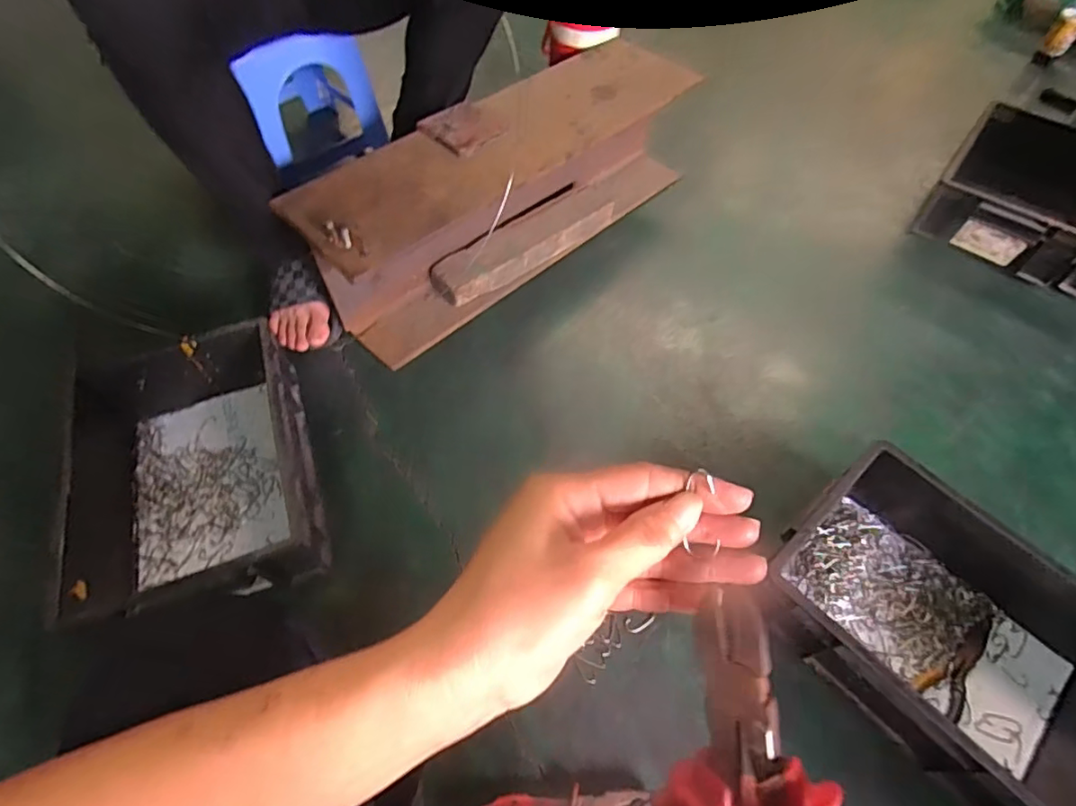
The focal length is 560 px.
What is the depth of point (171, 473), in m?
0.610
